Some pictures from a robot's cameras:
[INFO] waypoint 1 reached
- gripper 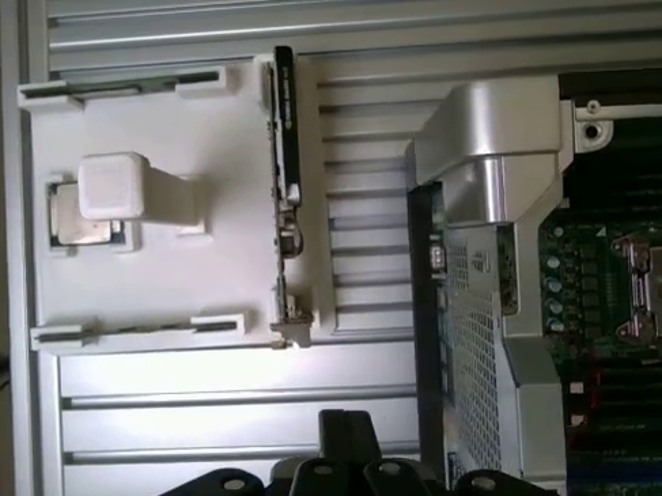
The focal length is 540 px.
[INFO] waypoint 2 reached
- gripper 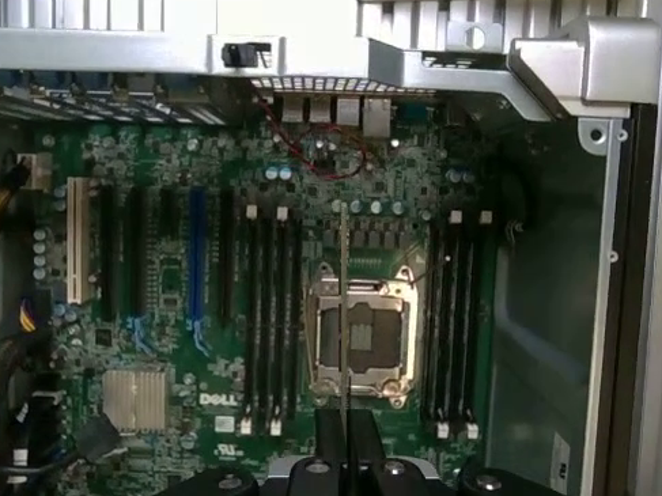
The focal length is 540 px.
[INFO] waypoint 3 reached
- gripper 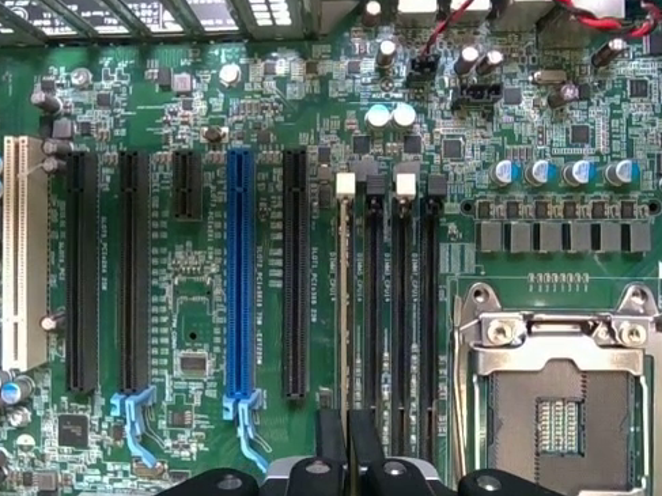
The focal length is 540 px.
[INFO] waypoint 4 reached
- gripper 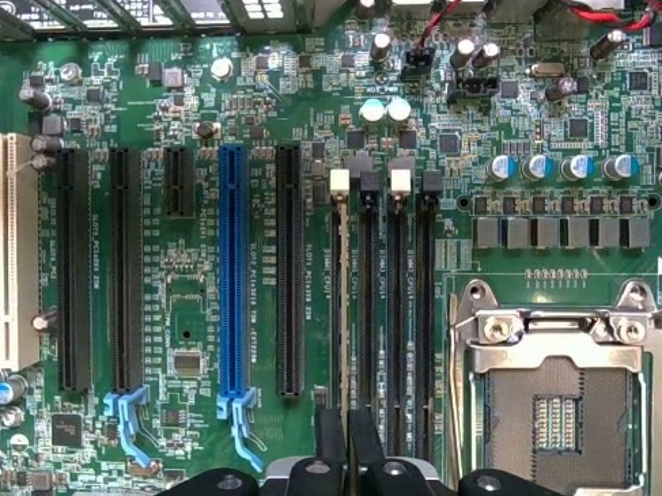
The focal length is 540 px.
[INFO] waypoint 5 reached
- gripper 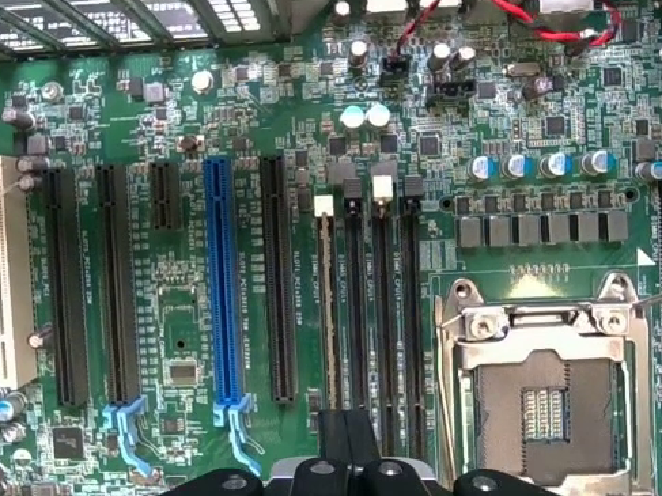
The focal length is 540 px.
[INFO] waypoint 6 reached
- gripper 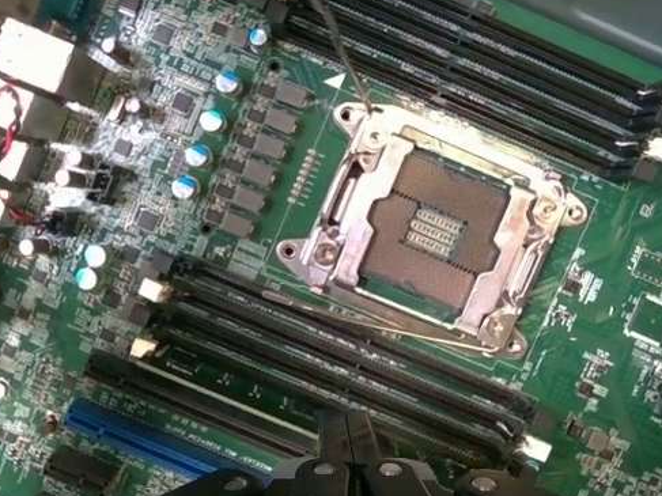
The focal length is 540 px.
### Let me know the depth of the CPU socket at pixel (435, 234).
0.208 m or so.

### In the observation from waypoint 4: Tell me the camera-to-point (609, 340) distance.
Around 0.196 m.

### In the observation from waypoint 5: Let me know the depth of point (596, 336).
That's 0.200 m.

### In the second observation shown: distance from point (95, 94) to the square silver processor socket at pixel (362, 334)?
Approximately 0.234 m.

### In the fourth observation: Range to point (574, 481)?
Its depth is about 0.200 m.

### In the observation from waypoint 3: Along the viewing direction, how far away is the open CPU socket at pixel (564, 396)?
It's about 0.201 m away.

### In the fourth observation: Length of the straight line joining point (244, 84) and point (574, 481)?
About 0.190 m, straight-line.

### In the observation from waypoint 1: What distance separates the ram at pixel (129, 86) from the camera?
The depth is 0.349 m.

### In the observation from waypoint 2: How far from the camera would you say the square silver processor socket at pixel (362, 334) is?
It's about 0.385 m away.

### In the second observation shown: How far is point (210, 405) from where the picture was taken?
About 0.389 m.

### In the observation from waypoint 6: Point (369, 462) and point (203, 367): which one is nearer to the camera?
It's point (369, 462).

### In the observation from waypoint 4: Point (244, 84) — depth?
0.198 m, roughly.

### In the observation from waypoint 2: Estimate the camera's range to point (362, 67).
Estimated at 0.215 m.

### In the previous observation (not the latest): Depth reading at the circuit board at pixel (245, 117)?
0.201 m, roughly.

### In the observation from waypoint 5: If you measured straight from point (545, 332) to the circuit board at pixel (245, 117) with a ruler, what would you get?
It comes to 0.137 m.

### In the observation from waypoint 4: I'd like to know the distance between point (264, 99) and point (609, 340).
About 0.153 m.

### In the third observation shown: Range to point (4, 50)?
Depth: 0.201 m.

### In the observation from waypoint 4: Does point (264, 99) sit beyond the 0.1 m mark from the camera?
Yes.

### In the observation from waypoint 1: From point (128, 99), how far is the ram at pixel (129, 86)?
About 0.020 m.

